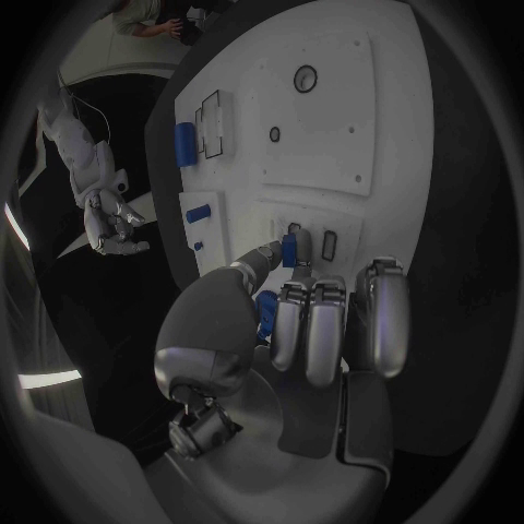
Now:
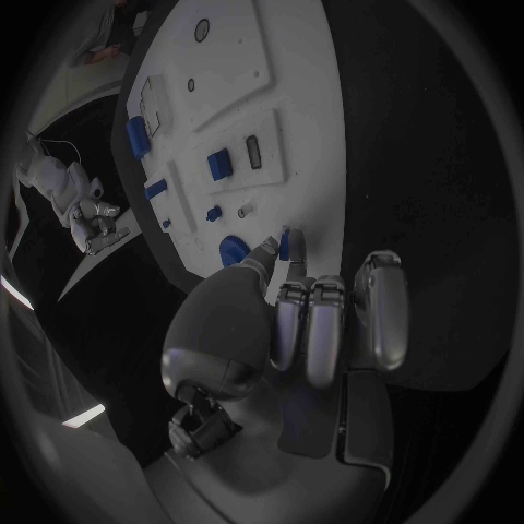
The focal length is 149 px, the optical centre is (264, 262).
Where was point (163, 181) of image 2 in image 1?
[206, 207]
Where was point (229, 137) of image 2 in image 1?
[307, 217]
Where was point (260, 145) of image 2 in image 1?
[338, 244]
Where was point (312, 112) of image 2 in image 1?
[391, 239]
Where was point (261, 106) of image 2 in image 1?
[348, 206]
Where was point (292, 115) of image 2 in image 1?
[373, 231]
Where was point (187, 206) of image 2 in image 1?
[228, 243]
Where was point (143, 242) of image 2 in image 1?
[154, 231]
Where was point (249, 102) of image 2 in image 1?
[337, 194]
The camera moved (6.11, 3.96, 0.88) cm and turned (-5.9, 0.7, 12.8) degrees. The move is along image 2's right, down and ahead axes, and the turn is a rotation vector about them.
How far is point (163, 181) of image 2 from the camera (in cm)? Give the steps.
Match in image 1: (206, 207)
Lens distortion: too large to triangulate
Estimated depth ~ 19.8 cm
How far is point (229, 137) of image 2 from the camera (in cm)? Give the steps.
Match in image 1: (307, 217)
Lens distortion: too large to triangulate
Estimated depth ~ 11.9 cm
